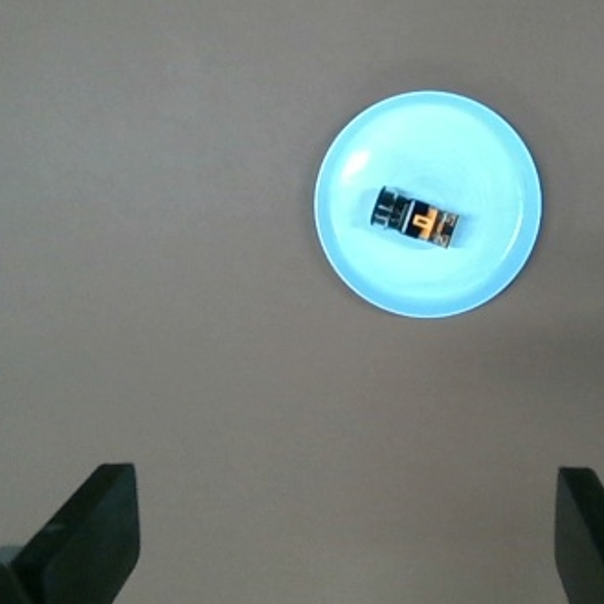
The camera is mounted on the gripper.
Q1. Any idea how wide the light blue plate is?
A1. About 19 cm

